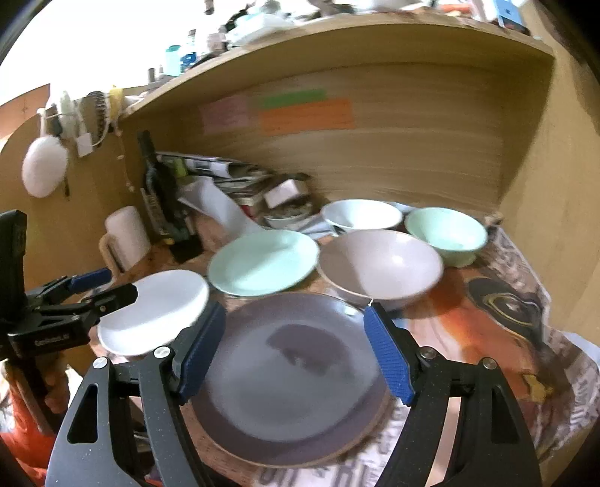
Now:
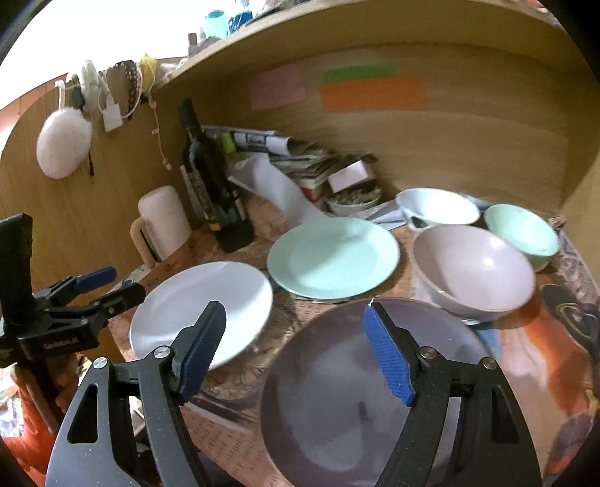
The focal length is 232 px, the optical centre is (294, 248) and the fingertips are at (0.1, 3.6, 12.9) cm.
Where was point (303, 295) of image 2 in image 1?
[234, 294]
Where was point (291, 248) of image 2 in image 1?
[229, 257]
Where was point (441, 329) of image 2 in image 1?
[341, 318]
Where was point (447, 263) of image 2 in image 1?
[360, 263]
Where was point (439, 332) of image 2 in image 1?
[339, 320]
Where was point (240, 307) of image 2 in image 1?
[181, 306]
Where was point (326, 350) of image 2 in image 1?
[243, 338]
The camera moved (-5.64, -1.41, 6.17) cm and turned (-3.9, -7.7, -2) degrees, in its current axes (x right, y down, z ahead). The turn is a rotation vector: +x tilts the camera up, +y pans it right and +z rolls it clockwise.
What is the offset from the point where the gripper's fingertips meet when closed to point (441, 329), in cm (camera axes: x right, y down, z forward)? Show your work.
Match in image 1: (341, 318)
Lens distortion: too large to triangulate
Depth by eye ≈ 17.0 cm
Right of the camera ≈ 13.4 cm
Down from the camera ≈ 7.4 cm
From the fingertips = (right, down, depth) - fingertips = (13.4, 7.4, 17.0) - (0.1, 3.6, 12.9) = (13.3, 3.8, 4.1) cm
Is that point where the fingertips would close? no
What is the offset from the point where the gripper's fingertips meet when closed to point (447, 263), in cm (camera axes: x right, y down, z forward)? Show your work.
Match in image 1: (360, 263)
Lens distortion: too large to triangulate
Depth by eye ≈ 25.2 cm
Right of the camera ≈ 19.9 cm
Down from the camera ≈ 2.0 cm
From the fingertips = (right, down, depth) - fingertips = (19.9, 2.0, 25.2) - (0.1, 3.6, 12.9) = (19.8, -1.6, 12.3) cm
Is that point where the fingertips would close? no
